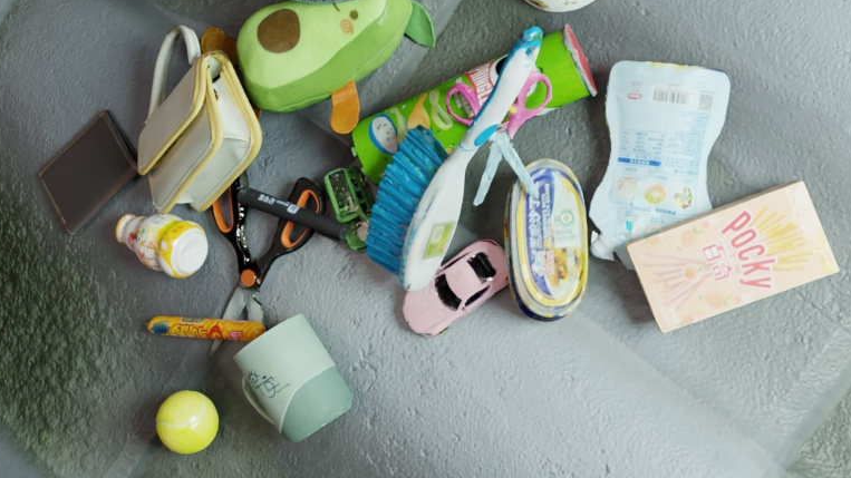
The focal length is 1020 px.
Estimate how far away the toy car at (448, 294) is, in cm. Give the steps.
Endpoints: (407, 325), (504, 251)
True size ≈ 11.9 cm
Size in pixels = √((504 - 407)² + (325 - 251)²) = 122 px
Distance from the camera = focal length × true size / size in pixels = 1020 × 11.9 / 122 = 99.5 cm
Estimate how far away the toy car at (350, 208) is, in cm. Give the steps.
Endpoints: (337, 168), (365, 248)
True size ≈ 8.7 cm
Size in pixels = √((365 - 337)² + (248 - 168)²) = 85 px
Distance from the camera = focal length × true size / size in pixels = 1020 × 8.7 / 85 = 104.4 cm
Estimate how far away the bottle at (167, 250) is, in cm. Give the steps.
Endpoints: (116, 225), (206, 258)
True size ≈ 10.5 cm
Size in pixels = √((206 - 116)² + (258 - 225)²) = 96 px
Distance from the camera = focal length × true size / size in pixels = 1020 × 10.5 / 96 = 111.6 cm
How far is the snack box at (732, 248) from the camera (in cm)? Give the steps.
Endpoints: (641, 288), (822, 225)
True size ≈ 16.6 cm
Size in pixels = √((822 - 641)² + (288 - 225)²) = 192 px
Distance from the camera = focal length × true size / size in pixels = 1020 × 16.6 / 192 = 88.2 cm
